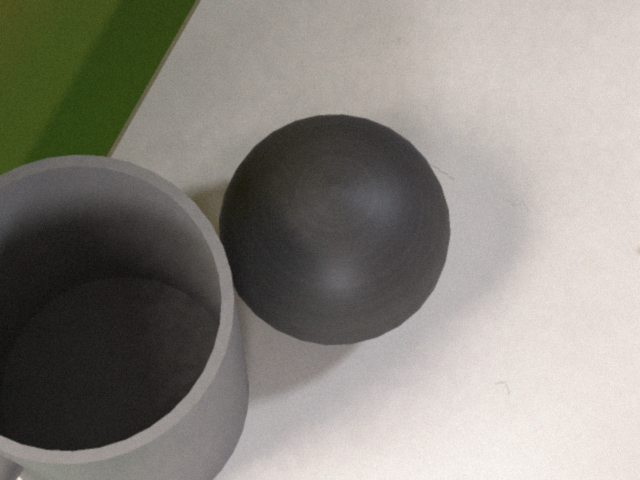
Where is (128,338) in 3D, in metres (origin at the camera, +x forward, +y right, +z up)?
(0.467, -0.058, -0.030)

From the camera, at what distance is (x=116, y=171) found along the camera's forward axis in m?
0.38

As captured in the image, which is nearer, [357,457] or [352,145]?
[352,145]

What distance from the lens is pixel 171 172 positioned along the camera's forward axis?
488 mm

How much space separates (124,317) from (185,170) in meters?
0.05

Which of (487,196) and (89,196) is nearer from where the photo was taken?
(89,196)

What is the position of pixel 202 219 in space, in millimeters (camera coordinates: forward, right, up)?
(377, -29, 5)

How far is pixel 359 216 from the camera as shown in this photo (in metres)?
0.41

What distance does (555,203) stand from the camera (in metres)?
0.49

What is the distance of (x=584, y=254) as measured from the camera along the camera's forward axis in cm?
48.1

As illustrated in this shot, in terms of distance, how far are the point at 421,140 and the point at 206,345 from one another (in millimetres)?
95

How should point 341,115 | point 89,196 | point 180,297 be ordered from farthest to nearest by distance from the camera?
1. point 180,297
2. point 341,115
3. point 89,196

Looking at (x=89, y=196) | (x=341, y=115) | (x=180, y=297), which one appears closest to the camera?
(x=89, y=196)

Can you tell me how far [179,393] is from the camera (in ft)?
1.52

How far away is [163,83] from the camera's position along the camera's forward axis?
1.632 feet

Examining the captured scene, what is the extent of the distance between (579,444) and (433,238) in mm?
84

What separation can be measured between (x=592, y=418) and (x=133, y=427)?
0.14 meters

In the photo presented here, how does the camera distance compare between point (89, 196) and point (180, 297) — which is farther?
point (180, 297)

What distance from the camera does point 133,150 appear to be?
0.49 m

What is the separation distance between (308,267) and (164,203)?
0.05 meters

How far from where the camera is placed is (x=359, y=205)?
1.363ft

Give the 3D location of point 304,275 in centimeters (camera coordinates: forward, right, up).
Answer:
(41.8, -0.4, -1.0)
